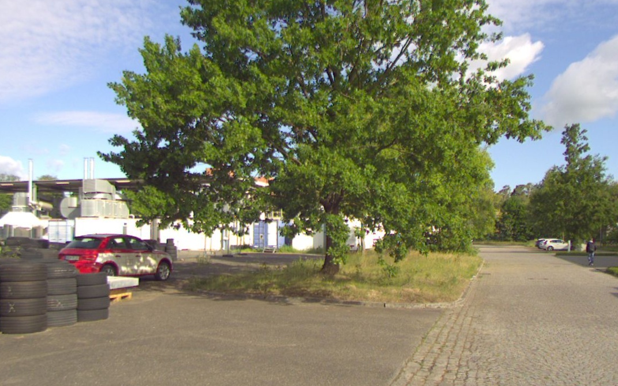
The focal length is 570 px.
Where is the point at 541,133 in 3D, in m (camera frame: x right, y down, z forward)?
(5.34, -1.31, 13.52)

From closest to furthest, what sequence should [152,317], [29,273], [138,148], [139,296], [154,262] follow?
1. [29,273]
2. [152,317]
3. [139,296]
4. [138,148]
5. [154,262]

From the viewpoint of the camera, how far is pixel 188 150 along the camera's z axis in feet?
45.5

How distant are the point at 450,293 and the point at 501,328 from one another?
14.3ft

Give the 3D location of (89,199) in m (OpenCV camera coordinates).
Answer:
(-21.65, 0.61, 55.72)

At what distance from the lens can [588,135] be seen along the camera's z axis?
64.4 metres

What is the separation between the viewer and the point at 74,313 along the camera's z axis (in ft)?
30.0

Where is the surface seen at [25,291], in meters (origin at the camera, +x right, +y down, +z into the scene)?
(-4.26, 1.41, 8.35)

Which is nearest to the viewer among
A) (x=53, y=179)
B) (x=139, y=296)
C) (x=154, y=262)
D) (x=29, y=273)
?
(x=29, y=273)

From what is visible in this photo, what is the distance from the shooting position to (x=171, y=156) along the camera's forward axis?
531 inches

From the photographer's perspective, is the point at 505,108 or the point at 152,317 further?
the point at 505,108

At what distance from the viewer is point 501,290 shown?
1689 centimetres

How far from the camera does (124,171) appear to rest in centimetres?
1400

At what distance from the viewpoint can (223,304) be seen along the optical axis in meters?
12.0

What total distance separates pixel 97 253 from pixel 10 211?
2044 inches

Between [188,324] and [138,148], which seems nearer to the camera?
[188,324]

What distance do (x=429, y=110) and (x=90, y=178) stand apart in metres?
49.0

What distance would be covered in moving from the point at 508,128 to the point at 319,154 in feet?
18.5

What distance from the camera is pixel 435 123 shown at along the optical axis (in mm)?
12253

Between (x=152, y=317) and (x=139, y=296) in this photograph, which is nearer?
(x=152, y=317)

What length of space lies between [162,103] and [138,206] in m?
2.46

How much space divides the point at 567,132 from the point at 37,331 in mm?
65449

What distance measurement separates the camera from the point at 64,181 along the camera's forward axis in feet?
198
